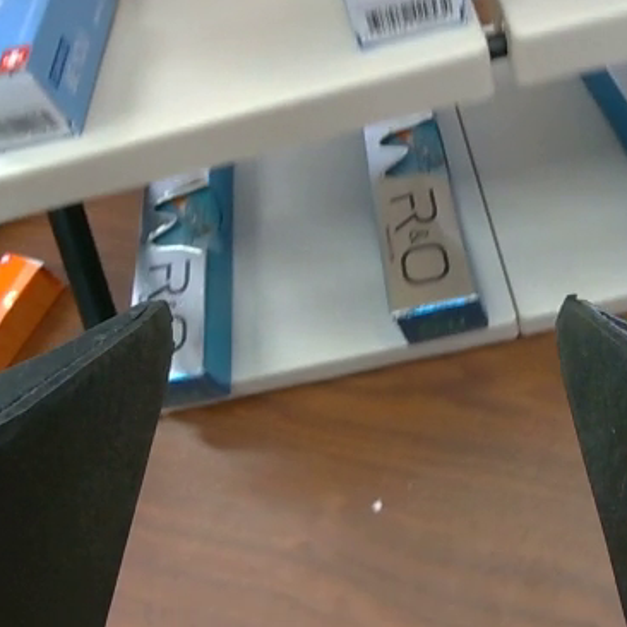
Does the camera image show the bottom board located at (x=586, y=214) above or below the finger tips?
Above.
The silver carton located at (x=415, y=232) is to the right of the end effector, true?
Yes.
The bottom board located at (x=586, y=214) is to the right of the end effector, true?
Yes.
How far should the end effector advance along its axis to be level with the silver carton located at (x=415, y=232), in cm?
16.1 centimetres.
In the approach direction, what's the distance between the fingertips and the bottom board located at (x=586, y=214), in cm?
18.9 centimetres.
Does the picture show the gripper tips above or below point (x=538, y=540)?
Above.
